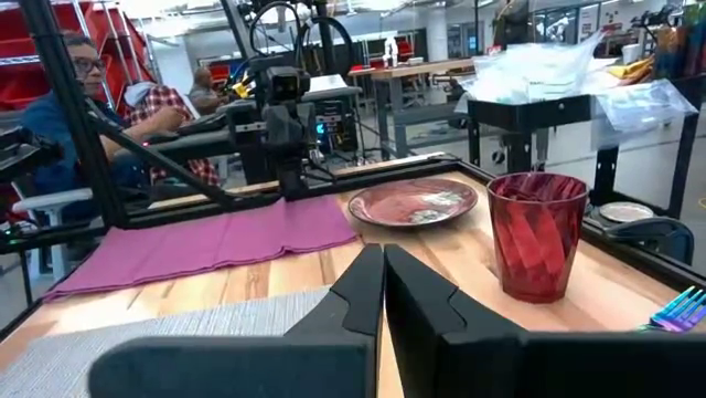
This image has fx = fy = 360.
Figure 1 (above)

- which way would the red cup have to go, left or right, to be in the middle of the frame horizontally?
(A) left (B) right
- (A)
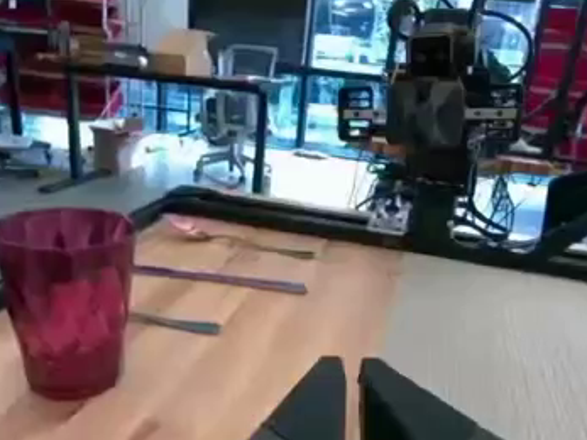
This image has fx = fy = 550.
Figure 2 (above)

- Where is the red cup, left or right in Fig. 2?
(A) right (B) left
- (B)
